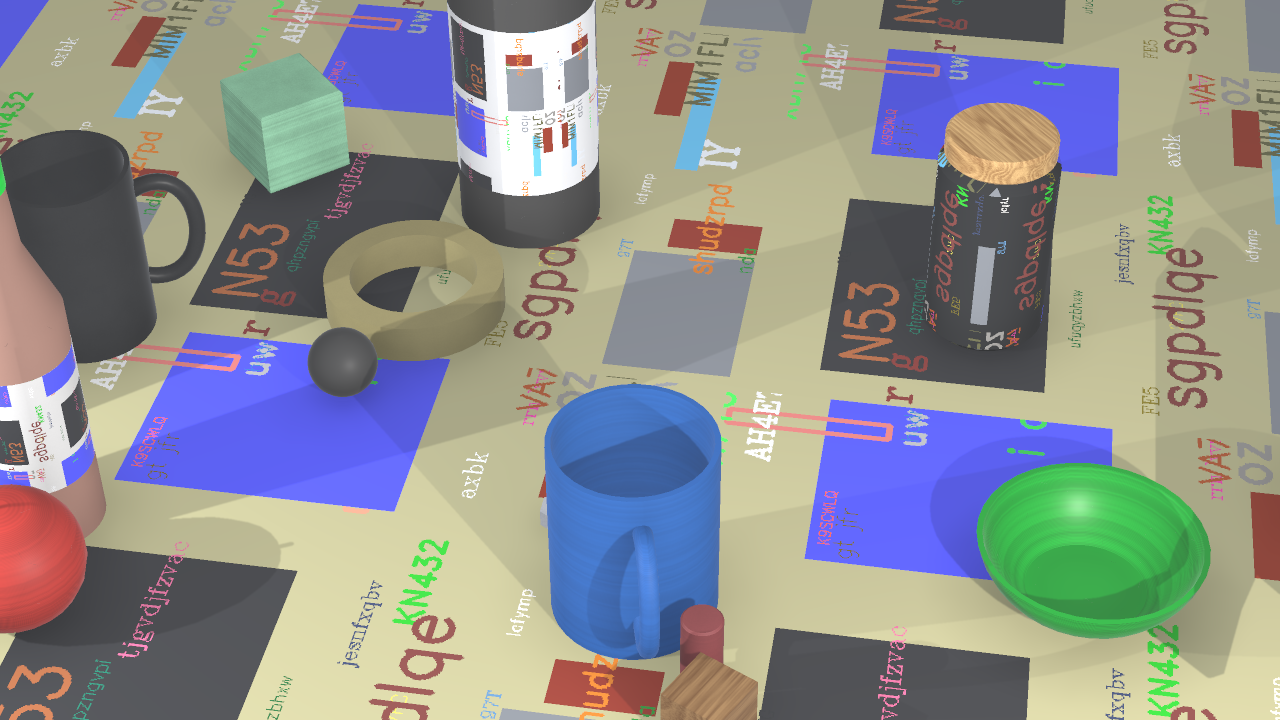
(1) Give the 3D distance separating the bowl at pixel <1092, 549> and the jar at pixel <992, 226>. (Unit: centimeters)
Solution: 19 cm
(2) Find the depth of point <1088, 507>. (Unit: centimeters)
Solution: 121 cm
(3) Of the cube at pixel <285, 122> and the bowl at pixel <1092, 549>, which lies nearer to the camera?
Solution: The bowl
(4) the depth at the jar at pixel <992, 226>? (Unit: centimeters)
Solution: 128 cm
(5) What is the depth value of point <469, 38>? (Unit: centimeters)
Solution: 134 cm
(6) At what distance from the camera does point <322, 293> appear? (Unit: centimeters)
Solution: 139 cm
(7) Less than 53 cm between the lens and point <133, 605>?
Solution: Nope
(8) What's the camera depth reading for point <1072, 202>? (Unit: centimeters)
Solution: 145 cm
